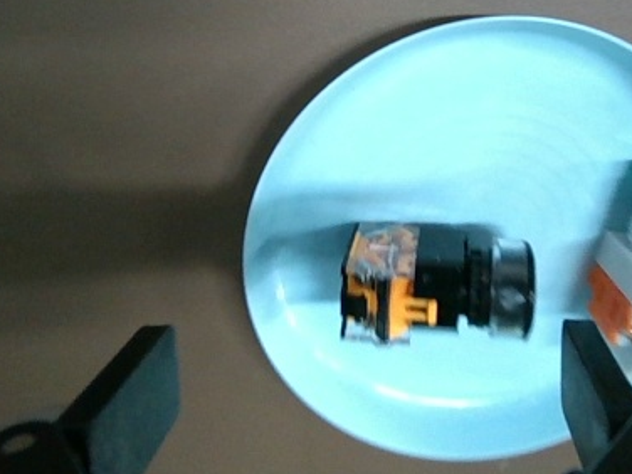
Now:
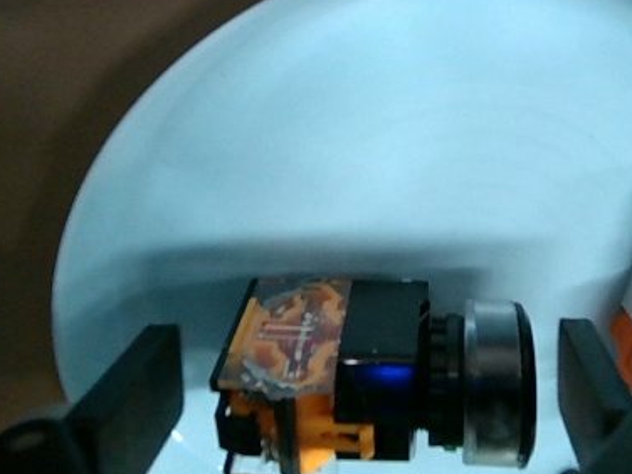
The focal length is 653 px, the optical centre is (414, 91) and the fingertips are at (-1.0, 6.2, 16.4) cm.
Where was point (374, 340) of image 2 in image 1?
[437, 253]
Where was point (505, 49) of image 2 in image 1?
[522, 82]
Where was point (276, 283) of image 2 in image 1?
[370, 226]
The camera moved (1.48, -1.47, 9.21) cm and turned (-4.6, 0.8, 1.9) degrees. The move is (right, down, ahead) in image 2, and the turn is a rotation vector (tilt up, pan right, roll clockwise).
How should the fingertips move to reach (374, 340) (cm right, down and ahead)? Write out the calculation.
In image 1: (437, 253)
Lens distortion: small
Without the rotation = (437, 253) rotated by (4.6, -0.8, -1.9) degrees = (432, 198)
Shift in y = 198 - 340 = -142 px
Pixels from centre = 198 - 91 = 107 px
Depth = (focal length * move down - pixels from centre * move ahead) / shift = (653 * (-1.47) - 107 * 9.21) / (-142) = (-959.91 - 985.47) / (-142) = -1945.38 / (-142) = 13.7 cm
Right of the camera = (x - centre x) * depth / focal length = (374 - 414) * 13.7 / 653 = -0.8 cm
Down from the camera = (y - centre y) * depth / focal length = (340 - 91) * 13.7 / 653 = 5.2 cm
Offset = (right, down, depth) - fingertips = (-0.8, 5.2, 13.7) - (-1.0, 6.2, 16.4) = (0.2, -1.0, -2.7) cm
Between the fingers? maybe
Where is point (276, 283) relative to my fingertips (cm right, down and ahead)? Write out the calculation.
In image 1: (370, 226)
Lens distortion: small
Without the rotation = (370, 226) rotated by (4.6, -0.8, -1.9) degrees = (365, 174)
Shift in y = 174 - 283 = -109 px
Pixels from centre = 174 - 91 = 83 px
Depth = (focal length * move down - pixels from centre * move ahead) / shift = (653 * (-1.47) - 83 * 9.21) / (-109) = (-959.91 - 764.43) / (-109) = -1724.34 / (-109) = 15.8 cm
Right of the camera = (x - centre x) * depth / focal length = (276 - 414) * 15.8 / 653 = -3.3 cm
Down from the camera = (y - centre y) * depth / focal length = (283 - 91) * 15.8 / 653 = 4.6 cm
Offset = (right, down, depth) - fingertips = (-3.3, 4.6, 15.8) - (-1.0, 6.2, 16.4) = (-2.3, -1.6, -0.6) cm
Between the fingers? maybe
